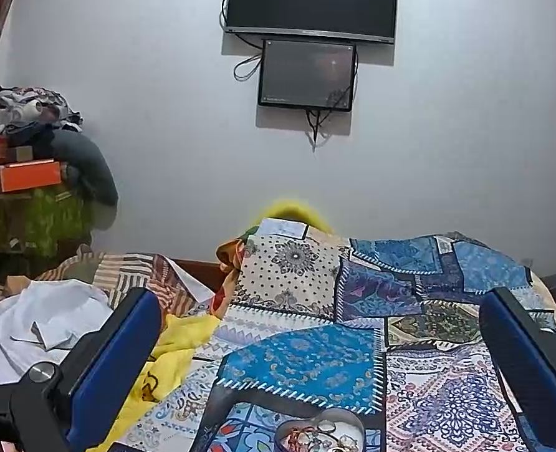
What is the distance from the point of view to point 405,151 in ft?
5.28

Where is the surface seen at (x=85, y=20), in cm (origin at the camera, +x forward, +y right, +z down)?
(155.9, -101.1, -99.3)

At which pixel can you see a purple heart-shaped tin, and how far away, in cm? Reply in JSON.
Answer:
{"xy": [319, 446], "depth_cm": 36.2}

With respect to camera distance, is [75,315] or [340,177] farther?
[340,177]

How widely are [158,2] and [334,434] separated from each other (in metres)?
1.81

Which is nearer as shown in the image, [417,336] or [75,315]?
[417,336]

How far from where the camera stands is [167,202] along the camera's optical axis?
1.77m

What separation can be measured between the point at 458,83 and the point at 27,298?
1788 mm

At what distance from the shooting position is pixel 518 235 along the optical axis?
1.67m

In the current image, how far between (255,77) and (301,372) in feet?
4.50

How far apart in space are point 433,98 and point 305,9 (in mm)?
688

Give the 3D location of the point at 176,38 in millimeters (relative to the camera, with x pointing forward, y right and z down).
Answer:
(1557, -483, -833)

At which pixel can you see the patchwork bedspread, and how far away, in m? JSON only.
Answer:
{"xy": [444, 404], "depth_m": 0.395}

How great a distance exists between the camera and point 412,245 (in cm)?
107.2

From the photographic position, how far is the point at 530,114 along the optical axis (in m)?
1.49

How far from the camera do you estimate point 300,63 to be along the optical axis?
1.47m

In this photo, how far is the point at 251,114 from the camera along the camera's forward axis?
1627 mm

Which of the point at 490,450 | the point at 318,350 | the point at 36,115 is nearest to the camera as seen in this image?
the point at 490,450

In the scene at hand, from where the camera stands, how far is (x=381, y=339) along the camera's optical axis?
63.2 centimetres
